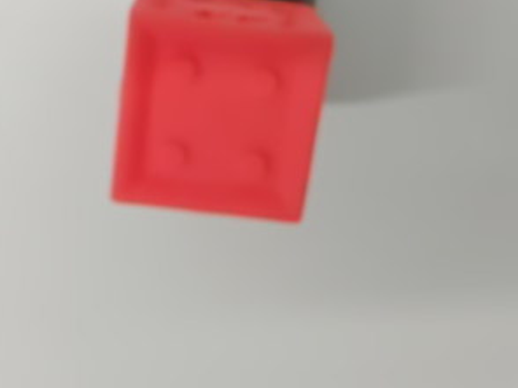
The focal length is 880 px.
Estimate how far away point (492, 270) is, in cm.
36.5
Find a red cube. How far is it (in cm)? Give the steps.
Location: (228, 55)
Opposite edges: (125, 76), (323, 100)
Size in pixels = √((323 - 125)² + (100 - 76)²) = 199 px
Actual size ≈ 5.3 cm
Depth = focal length × actual size / size in pixels = 880 × 5.3 / 199 = 23.4 cm
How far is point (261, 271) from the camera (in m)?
0.364
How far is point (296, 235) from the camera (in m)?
0.360
